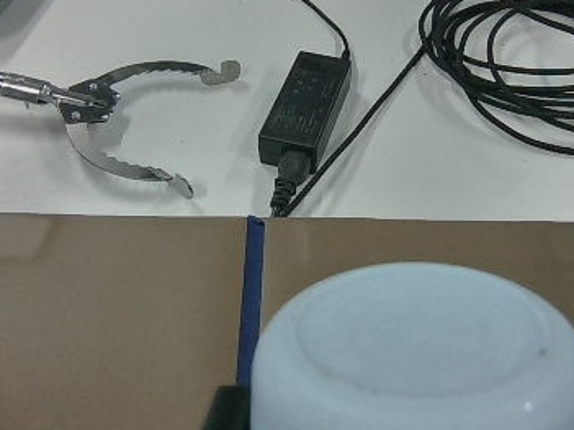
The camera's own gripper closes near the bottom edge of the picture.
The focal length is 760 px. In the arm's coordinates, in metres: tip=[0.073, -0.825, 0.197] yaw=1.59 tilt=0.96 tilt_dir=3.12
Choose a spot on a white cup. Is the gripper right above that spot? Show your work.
White cup: at (424, 391)
Where the gripper would land: (412, 420)
Error right in the picture ≈ -0.003 m
Error up in the picture ≈ -0.021 m, after correcting for the viewing angle (in raw pixels, the point is above the landing spot)
Picture right, in the arm's axes = (cos(yaw), sin(yaw)) = (cos(1.59), sin(1.59)) = (-0.019, 1.000)
Picture up, in the arm's axes = (-sin(yaw), cos(yaw)) = (-1.000, -0.019)
Move = error right × picture right + error up × picture up = -0.003 × (-0.019, 1.000) + (-0.021) × (-1.000, -0.019) = (0.021, -0.003) m
Target = tip + move = (0.073, -0.825) + (0.021, -0.003) = (0.094, -0.828) m
Distance to move = √(0.021² + (-0.003)²) = 0.021 m
Lined up (within 0.02 m)? 0.021 ≥ 0.02, so no
